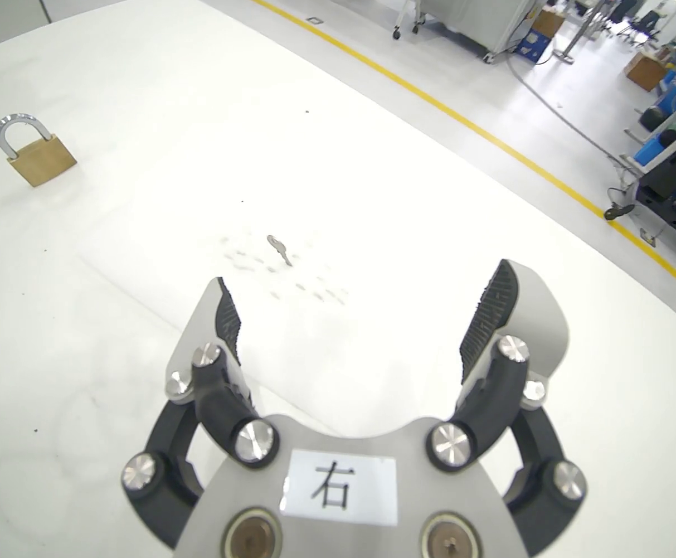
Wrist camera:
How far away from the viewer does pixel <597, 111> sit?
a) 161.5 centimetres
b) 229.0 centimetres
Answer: b) 229.0 centimetres
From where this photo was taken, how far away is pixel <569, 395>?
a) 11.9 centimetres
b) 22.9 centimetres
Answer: b) 22.9 centimetres
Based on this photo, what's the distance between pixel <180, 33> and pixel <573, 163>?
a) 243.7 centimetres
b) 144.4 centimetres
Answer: a) 243.7 centimetres
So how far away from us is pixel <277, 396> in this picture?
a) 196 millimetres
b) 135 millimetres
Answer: a) 196 millimetres
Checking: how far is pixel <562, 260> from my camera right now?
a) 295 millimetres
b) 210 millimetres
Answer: a) 295 millimetres
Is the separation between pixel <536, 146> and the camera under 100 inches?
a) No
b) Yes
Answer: b) Yes
